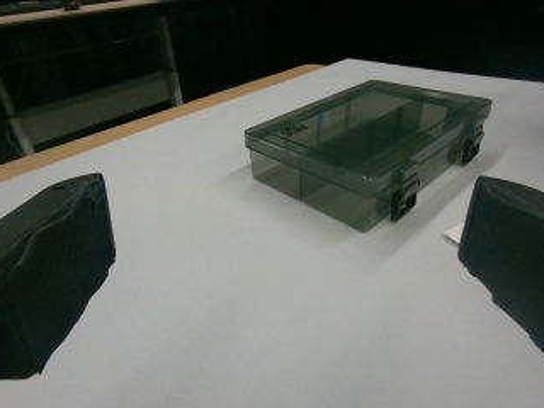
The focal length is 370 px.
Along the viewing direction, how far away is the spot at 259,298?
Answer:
~22.3 cm
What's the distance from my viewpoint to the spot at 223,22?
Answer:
~232.8 cm
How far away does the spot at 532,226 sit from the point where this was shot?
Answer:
~7.2 cm
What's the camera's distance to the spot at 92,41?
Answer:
~174.6 cm
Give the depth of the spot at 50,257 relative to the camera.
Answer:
~6.7 cm
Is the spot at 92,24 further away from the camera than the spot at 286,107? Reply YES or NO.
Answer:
YES
